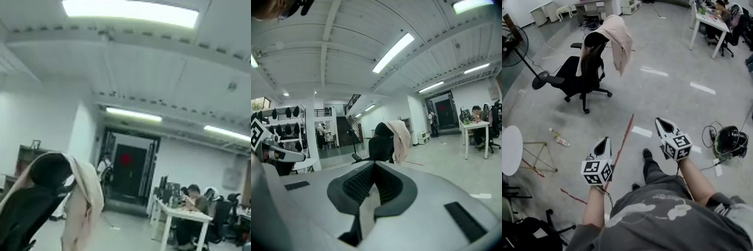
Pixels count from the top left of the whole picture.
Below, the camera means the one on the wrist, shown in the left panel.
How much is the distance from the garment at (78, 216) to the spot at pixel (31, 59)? My estimate is 11.6 feet.
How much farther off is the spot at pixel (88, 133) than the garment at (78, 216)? My estimate is 12.4 feet.
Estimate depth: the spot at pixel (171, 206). That's 7.7 feet.
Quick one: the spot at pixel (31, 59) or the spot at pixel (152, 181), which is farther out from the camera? The spot at pixel (152, 181) is the farther one.
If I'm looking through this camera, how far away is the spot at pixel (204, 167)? It's about 15.5 feet away.
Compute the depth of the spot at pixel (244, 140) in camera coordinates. Around 14.9 feet.
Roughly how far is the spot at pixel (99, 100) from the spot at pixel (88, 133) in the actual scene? Close to 2.7 feet.
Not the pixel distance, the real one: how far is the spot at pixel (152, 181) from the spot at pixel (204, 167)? It's about 5.0 feet.
